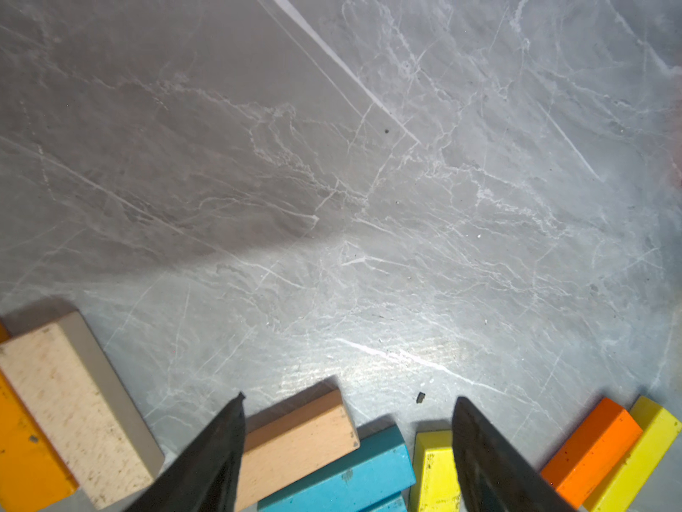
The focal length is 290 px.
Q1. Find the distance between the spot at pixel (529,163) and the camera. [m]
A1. 0.169

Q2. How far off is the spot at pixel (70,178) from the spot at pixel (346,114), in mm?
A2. 133

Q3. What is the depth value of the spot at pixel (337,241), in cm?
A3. 15.9

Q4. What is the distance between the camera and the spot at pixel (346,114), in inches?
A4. 5.9

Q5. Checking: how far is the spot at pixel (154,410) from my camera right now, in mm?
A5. 159

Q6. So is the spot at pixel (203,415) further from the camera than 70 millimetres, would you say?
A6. Yes.

